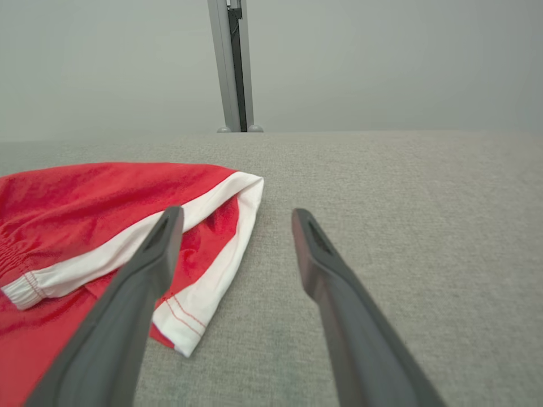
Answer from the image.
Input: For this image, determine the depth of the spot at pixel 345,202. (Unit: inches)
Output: 9.3 inches
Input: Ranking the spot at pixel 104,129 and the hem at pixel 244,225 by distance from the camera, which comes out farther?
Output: the spot at pixel 104,129
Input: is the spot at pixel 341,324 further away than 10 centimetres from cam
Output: no
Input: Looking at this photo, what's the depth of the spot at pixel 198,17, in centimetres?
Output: 53.6 centimetres
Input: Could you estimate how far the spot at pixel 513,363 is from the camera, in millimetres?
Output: 141 millimetres
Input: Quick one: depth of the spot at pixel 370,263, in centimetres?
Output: 18.7 centimetres
